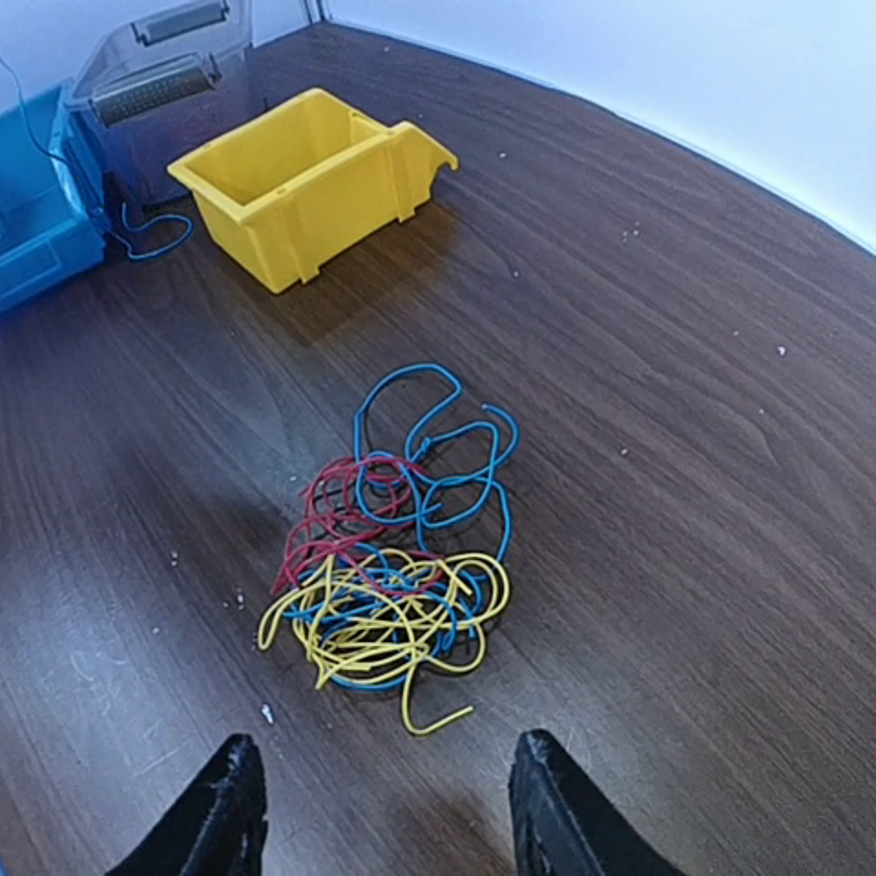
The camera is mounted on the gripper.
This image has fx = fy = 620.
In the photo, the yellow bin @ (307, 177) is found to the left of the gripper.
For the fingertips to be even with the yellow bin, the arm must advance 0.338 m.
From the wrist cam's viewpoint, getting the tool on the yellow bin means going up.
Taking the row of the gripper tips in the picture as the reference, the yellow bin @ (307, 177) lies above it.
